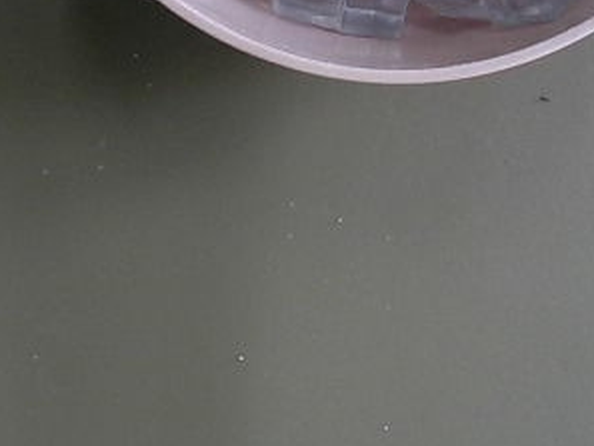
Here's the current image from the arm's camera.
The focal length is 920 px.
If I'm looking through this camera, how far away is point [527, 319], in centimeters? Format: JSON
=> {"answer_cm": 33.5}
If I'm looking through this camera, how far away is point [401, 227], in centimeters? Format: JSON
=> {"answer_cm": 33.4}
If I'm looking through this camera, how far away is point [81, 431], in centimeters? Format: JSON
=> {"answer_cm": 35.1}
If I'm looking through this camera, how far away is point [7, 289], in centimeters? Format: JSON
=> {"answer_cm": 34.6}
If I'm looking through this camera, how far away is point [255, 147], in centimeters? Format: JSON
=> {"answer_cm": 33.4}
